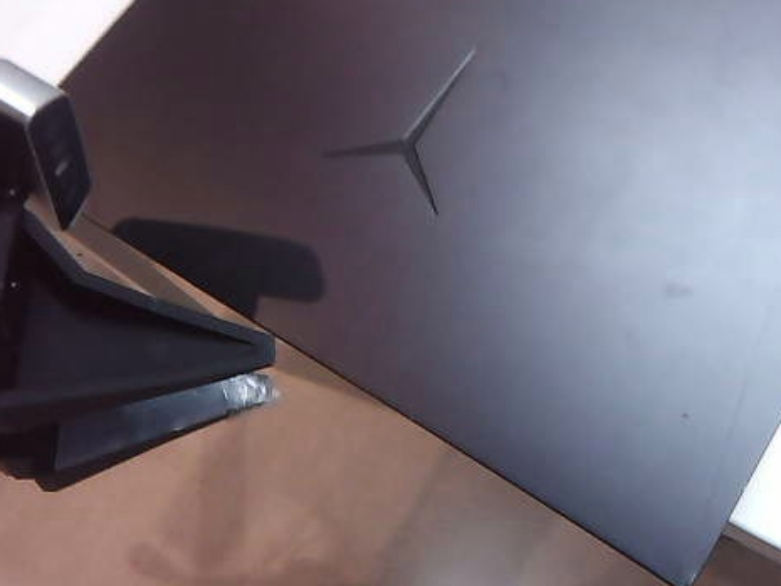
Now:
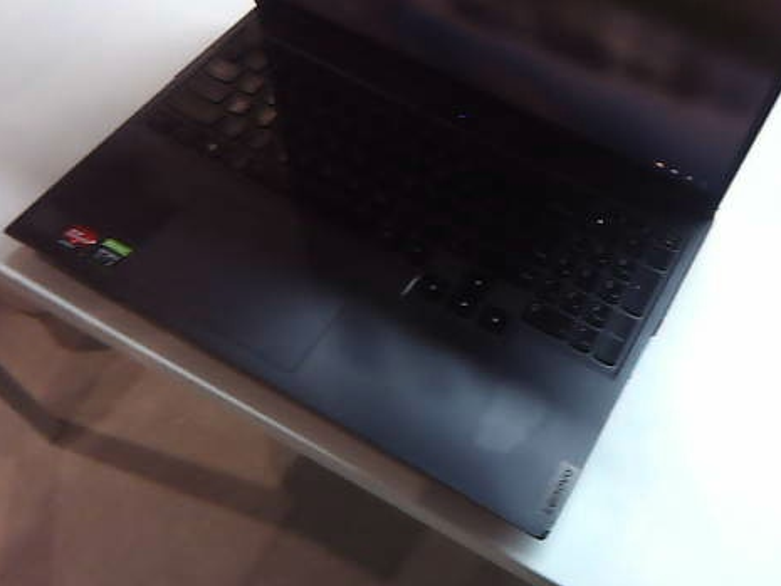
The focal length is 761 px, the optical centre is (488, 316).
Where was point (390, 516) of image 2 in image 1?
hidden
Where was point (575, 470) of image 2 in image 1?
out of view
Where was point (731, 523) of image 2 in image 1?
out of view
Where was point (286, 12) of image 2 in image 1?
out of view
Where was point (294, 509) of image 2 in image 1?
hidden
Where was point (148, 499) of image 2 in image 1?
[328, 406]
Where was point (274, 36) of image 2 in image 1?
out of view
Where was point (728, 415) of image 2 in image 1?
out of view
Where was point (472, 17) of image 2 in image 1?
out of view
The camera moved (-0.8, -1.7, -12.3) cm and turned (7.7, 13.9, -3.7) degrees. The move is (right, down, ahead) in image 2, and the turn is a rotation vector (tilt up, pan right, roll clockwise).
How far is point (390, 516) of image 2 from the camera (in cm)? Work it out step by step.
Same point in image 1: hidden, so can't triangulate
Depth ~ 113.2 cm
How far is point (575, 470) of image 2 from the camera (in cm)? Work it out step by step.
Same point in image 1: out of view, so can't triangulate
Depth ~ 39.3 cm
